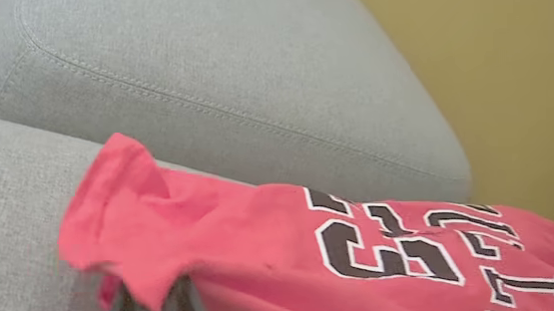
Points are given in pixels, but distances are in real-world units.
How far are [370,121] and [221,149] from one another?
0.568 ft

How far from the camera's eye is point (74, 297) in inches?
7.06

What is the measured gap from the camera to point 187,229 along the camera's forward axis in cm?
19.2

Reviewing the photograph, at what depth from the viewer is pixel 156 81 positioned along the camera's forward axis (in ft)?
1.43

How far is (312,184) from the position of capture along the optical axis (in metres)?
0.51

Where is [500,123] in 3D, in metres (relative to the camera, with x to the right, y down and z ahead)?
(0.268, -0.035, 0.692)

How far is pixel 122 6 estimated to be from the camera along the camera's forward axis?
46.9 centimetres

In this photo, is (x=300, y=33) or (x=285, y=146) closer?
(x=285, y=146)

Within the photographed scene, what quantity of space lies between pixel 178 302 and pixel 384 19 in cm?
92.9

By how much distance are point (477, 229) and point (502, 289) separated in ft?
0.15

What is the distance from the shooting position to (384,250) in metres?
0.27

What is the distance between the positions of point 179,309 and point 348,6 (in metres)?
0.80

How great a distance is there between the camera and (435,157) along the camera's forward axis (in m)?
0.60

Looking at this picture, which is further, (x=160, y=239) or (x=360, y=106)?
(x=360, y=106)

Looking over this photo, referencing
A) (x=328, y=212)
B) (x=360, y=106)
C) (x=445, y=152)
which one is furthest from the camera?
(x=445, y=152)

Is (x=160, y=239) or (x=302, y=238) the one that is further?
(x=302, y=238)

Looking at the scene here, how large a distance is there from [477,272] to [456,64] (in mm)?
553

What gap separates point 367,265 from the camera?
9.75 inches

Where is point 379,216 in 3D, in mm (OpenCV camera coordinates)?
(56, 35, 293)

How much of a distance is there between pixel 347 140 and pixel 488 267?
0.826 ft

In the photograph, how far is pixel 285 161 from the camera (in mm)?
496

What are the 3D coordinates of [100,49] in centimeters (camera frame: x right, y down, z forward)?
(-15.2, -9.4, 42.1)

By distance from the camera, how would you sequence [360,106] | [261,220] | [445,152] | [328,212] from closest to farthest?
[261,220], [328,212], [360,106], [445,152]
